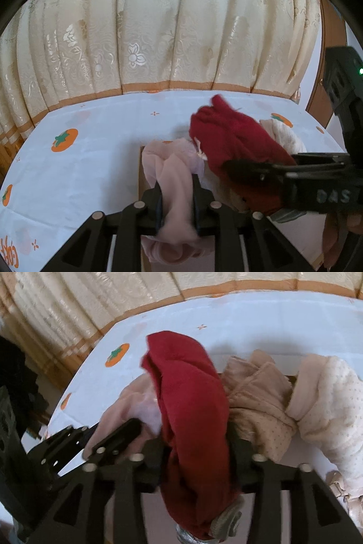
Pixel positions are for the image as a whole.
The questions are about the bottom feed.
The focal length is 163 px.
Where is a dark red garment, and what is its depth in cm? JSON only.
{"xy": [192, 403], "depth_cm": 8.3}
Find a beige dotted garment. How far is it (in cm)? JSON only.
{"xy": [261, 403], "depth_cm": 11.1}
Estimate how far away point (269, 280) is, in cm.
30.5
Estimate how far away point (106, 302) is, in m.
0.495
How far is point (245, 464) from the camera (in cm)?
7.1
